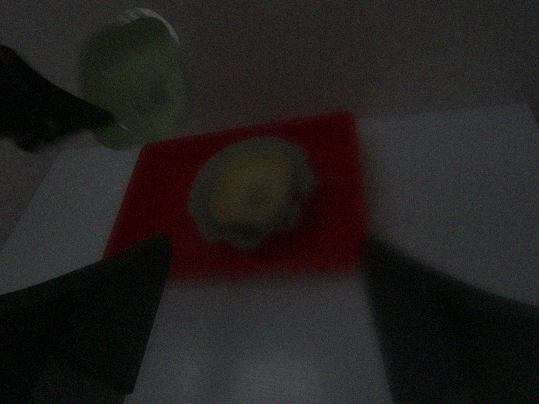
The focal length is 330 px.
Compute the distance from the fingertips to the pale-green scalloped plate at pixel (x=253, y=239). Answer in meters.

0.382

